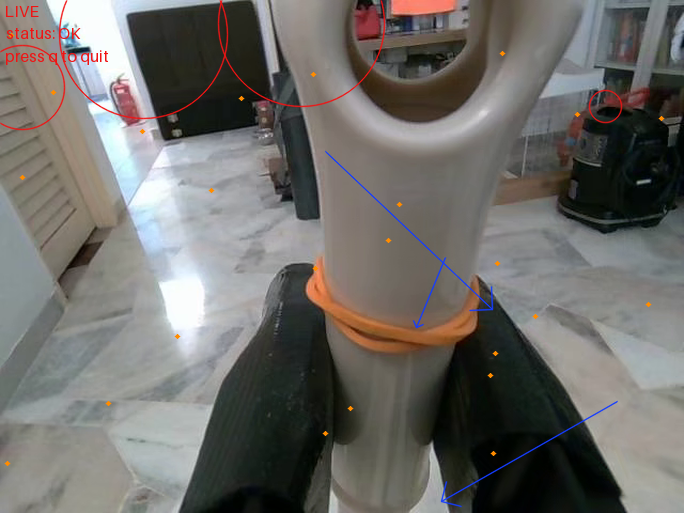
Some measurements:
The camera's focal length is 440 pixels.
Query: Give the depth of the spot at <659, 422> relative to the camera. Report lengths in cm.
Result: about 95.3 cm
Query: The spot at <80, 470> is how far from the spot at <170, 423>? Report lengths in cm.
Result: about 20.3 cm
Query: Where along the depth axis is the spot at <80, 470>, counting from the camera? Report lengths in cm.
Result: about 99.0 cm
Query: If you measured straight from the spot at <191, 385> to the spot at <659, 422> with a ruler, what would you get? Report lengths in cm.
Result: about 112.9 cm
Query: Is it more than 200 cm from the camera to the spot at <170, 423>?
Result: no
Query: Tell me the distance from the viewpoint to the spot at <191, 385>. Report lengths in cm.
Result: about 118.7 cm
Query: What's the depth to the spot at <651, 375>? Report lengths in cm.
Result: about 106.1 cm
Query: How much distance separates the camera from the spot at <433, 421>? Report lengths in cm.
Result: about 8.1 cm
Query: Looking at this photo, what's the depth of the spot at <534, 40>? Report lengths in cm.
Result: about 6.9 cm
